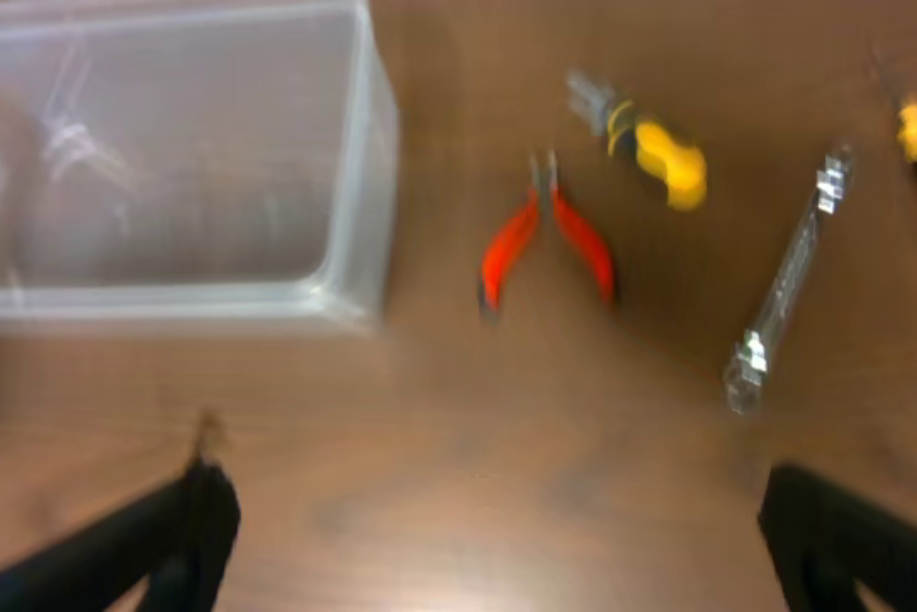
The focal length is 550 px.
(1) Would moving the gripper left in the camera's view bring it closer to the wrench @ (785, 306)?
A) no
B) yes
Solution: A
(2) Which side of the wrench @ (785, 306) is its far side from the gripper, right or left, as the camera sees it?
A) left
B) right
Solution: B
